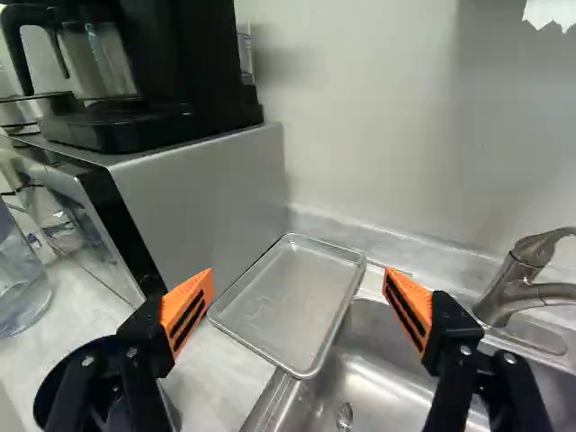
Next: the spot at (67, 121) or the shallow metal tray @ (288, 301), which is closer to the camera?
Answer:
The spot at (67, 121).
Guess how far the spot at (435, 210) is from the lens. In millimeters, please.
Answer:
About 468 millimeters.
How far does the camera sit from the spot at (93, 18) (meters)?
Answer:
About 0.283 meters.
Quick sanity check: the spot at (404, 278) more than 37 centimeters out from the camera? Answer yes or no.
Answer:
No.
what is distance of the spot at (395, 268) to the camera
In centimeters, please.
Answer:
About 54.3 centimeters.
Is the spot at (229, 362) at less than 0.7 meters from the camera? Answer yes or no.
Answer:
Yes.
